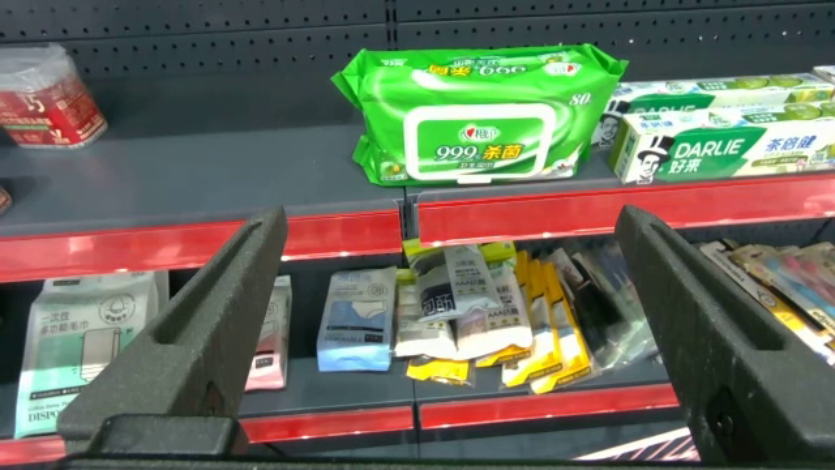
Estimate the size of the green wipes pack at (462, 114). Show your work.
True size ≈ 15.3 cm
Opposite edges: (365, 117), (600, 112)
Apparent size = √((600 - 365)² + (117 - 112)²) = 235 px
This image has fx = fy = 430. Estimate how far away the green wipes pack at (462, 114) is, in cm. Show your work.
Depth = focal length · true size / apparent size = 430 · 15.3 / 235 = 28.0 cm
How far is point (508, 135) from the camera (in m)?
0.28
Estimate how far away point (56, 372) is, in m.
0.64
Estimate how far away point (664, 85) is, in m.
0.35
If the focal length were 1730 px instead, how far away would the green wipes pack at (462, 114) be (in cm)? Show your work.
Depth = focal length · true size / apparent size = 1730 · 15.3 / 235 = 112.6 cm
